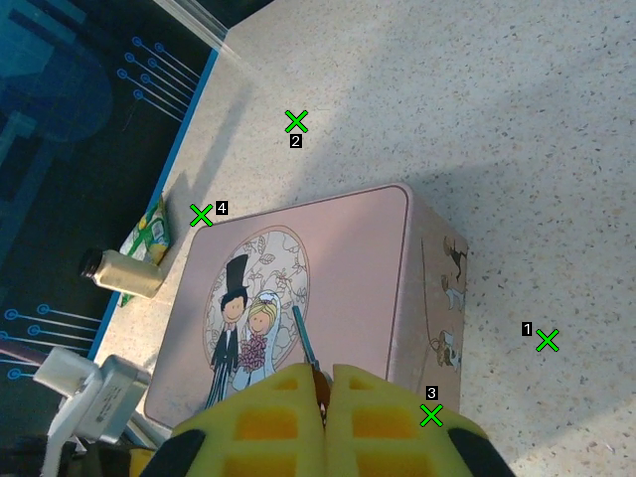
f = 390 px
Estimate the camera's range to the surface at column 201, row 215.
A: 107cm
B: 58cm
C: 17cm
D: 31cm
B
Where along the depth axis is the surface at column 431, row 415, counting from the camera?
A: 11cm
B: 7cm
B
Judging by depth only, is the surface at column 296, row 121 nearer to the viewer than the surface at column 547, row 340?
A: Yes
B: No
B
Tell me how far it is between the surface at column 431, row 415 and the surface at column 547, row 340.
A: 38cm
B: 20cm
B
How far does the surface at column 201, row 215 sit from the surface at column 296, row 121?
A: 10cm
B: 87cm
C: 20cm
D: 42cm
C
